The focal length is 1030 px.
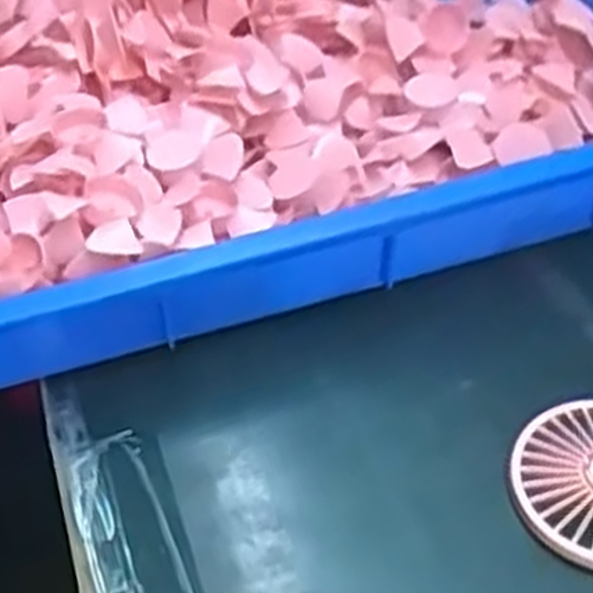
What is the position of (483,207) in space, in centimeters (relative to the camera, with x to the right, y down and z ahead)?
(9.6, -4.6, 54.9)

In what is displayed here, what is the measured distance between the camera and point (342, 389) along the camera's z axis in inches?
21.20

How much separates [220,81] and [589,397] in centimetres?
26.3

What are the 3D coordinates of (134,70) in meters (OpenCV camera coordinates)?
(-0.099, -0.138, 0.620)

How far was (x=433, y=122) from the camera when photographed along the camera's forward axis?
0.620m

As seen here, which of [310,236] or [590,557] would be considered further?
[310,236]

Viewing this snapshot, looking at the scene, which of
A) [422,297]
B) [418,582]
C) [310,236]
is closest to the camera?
[418,582]

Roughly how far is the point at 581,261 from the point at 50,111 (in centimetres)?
31.3

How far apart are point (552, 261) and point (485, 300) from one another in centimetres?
4.9

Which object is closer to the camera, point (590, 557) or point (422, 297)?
point (590, 557)

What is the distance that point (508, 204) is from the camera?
0.557 m

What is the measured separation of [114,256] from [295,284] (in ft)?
0.327

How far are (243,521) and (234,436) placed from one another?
0.046 m

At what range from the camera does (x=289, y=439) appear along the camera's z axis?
0.519 meters

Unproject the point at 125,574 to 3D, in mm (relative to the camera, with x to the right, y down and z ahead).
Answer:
(-80, 130, 472)

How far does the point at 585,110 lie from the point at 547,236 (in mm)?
91

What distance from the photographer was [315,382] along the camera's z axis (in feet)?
1.773

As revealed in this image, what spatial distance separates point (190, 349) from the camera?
1.820 ft

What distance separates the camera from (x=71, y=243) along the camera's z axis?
20.31 inches

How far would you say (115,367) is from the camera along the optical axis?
21.51 inches

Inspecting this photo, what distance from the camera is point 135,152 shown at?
21.85 inches

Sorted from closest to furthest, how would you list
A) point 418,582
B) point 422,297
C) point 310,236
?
1. point 418,582
2. point 310,236
3. point 422,297

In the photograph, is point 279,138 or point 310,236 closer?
point 310,236
